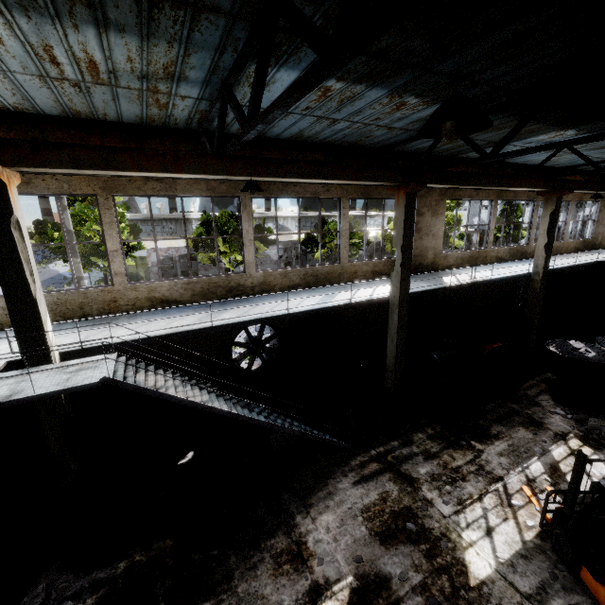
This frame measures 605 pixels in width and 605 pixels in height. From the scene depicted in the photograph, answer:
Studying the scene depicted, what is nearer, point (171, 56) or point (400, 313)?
point (171, 56)

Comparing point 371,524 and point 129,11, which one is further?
point 371,524

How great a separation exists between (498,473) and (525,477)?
62cm

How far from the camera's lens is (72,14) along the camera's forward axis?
4.21m

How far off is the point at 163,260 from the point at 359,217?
131ft

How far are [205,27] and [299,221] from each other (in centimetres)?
709

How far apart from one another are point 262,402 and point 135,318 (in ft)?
15.0

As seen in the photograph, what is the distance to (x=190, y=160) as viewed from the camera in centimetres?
660

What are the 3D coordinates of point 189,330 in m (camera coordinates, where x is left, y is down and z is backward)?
(2.97, 0.73, -7.96)

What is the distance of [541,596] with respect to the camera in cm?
555

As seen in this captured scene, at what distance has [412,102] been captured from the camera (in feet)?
25.3

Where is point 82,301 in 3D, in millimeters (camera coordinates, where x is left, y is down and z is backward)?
(6426, -41, -8844)

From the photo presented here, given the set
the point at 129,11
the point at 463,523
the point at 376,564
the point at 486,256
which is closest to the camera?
the point at 129,11

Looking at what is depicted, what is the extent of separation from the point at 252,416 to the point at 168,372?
2.26m

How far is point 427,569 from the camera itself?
603cm

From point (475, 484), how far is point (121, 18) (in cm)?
1189

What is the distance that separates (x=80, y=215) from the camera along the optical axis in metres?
21.7

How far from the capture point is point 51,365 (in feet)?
20.1

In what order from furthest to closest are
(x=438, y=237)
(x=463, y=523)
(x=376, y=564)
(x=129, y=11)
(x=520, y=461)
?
(x=438, y=237) > (x=520, y=461) > (x=463, y=523) > (x=376, y=564) > (x=129, y=11)

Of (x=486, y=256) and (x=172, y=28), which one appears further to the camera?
(x=486, y=256)

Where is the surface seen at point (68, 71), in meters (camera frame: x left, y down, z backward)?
(4.38, -4.33, -5.66)

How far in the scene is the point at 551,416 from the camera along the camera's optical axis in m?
10.5

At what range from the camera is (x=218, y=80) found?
6227mm
